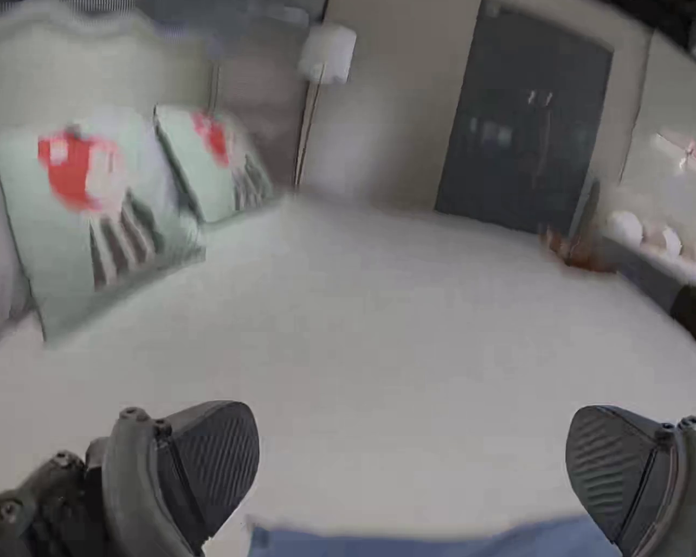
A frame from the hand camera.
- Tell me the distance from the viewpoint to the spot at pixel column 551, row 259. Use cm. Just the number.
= 99.6
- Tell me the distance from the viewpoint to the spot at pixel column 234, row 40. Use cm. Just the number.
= 134.0
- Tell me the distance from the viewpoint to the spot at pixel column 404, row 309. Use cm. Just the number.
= 58.8
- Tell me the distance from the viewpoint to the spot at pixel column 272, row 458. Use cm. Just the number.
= 29.6
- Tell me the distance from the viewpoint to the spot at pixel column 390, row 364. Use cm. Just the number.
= 44.6
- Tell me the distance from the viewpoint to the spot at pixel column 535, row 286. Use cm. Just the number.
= 75.2
